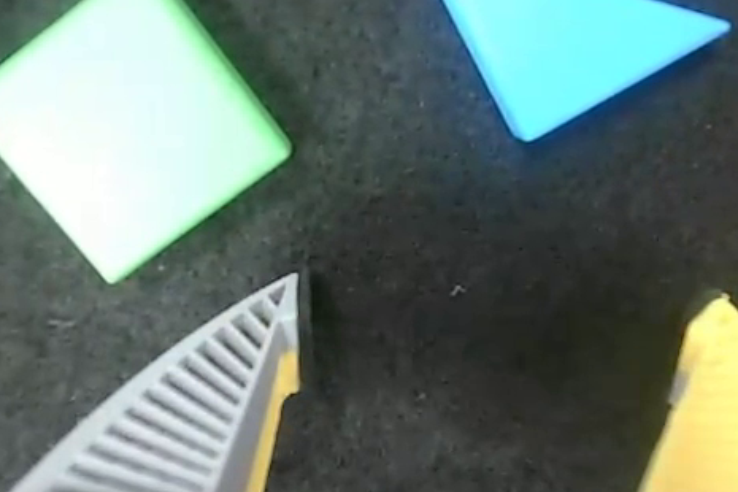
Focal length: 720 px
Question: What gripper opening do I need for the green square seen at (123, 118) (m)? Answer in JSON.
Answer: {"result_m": 0.04}

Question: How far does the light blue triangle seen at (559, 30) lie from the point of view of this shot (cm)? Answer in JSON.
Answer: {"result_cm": 11}

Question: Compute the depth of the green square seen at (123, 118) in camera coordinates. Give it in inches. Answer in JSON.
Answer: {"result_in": 4}

